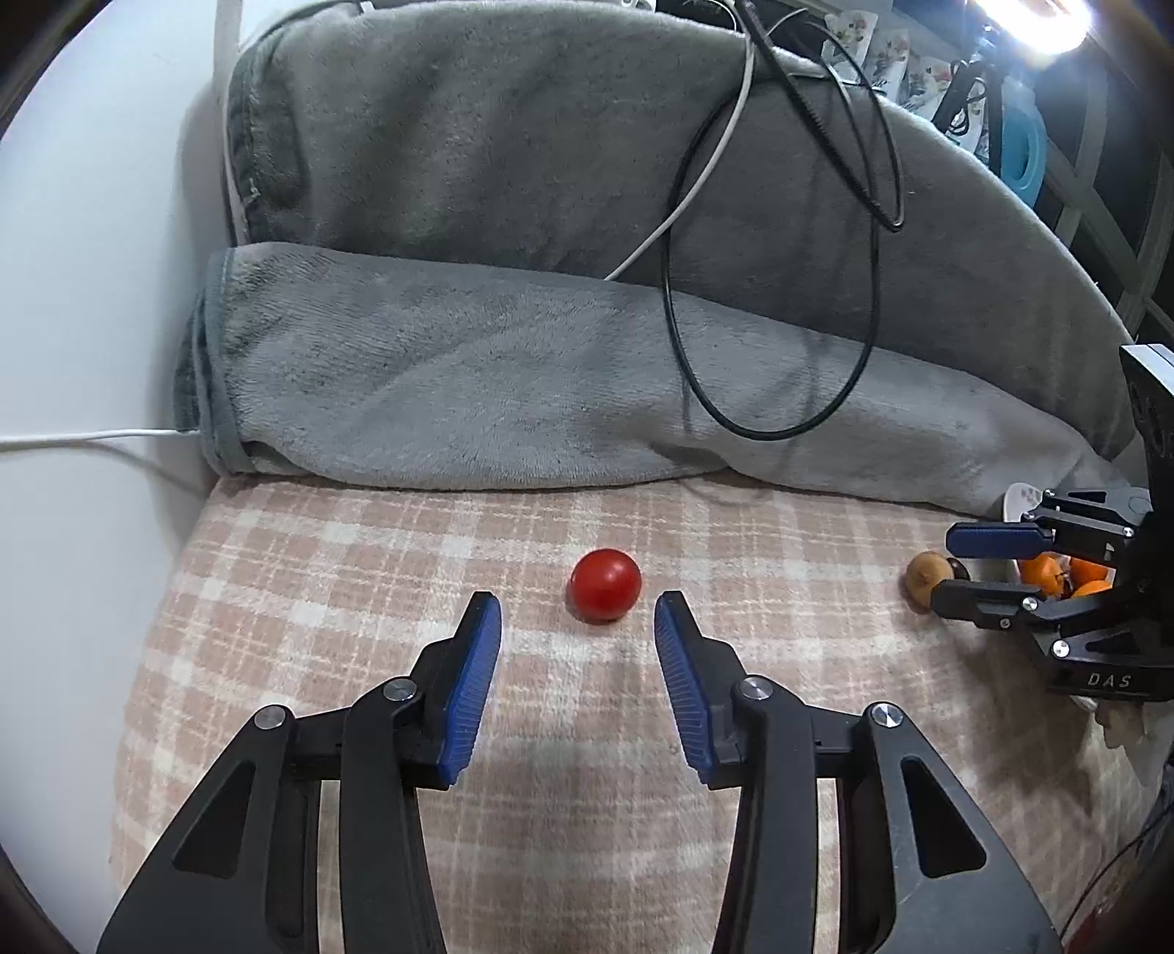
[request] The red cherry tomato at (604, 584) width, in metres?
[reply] 0.025 metres
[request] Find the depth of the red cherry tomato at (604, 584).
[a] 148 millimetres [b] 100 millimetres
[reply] a
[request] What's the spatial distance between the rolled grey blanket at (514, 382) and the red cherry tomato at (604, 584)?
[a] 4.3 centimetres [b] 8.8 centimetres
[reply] b
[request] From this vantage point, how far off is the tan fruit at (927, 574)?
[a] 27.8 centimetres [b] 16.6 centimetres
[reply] b
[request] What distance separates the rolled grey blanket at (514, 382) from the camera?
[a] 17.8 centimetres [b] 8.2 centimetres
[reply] a
